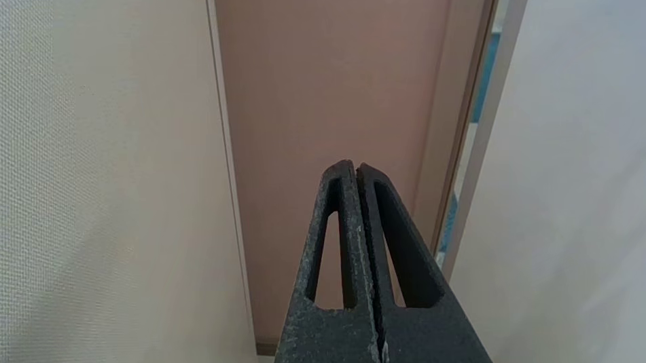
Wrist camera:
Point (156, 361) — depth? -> 37.0 centimetres.
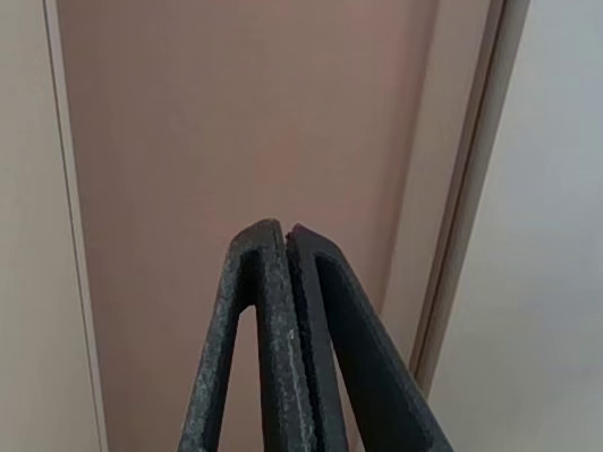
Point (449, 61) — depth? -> 55.5 centimetres.
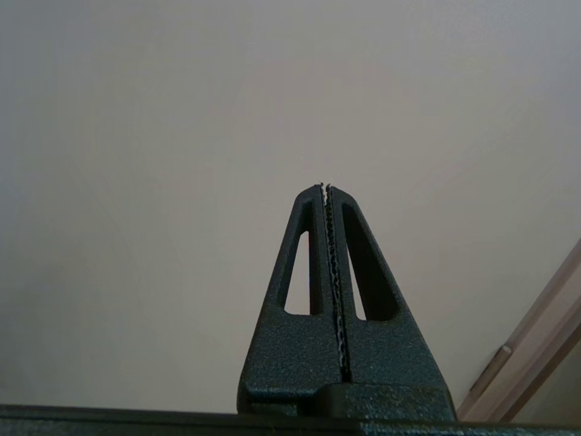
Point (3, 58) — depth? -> 39.4 centimetres.
